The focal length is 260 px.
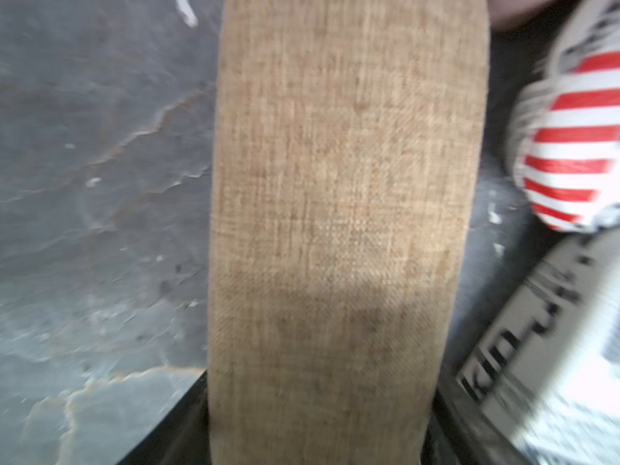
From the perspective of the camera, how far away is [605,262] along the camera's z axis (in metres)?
0.07

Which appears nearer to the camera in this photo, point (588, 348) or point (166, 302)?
point (588, 348)

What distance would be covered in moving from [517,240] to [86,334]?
18.5cm

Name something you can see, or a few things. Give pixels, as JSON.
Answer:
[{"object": "tan fabric glasses case", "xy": [337, 201]}]

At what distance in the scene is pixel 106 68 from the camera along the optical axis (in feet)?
0.32

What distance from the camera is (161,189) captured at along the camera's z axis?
10.5 centimetres

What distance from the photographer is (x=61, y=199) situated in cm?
10.8

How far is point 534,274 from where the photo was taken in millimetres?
92

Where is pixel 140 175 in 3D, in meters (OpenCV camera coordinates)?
(-0.066, -0.021, 0.104)

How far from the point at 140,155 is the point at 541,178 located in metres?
0.14

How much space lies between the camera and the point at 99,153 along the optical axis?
103 millimetres

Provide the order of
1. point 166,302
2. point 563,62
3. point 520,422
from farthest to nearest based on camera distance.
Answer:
point 166,302, point 520,422, point 563,62

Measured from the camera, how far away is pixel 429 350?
2.52 inches

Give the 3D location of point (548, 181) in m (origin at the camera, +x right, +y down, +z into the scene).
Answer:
(0.068, -0.014, 0.070)

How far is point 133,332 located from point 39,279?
43 millimetres

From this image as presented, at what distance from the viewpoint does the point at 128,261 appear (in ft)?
0.36

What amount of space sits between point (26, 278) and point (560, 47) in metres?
0.20

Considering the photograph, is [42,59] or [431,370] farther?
[42,59]
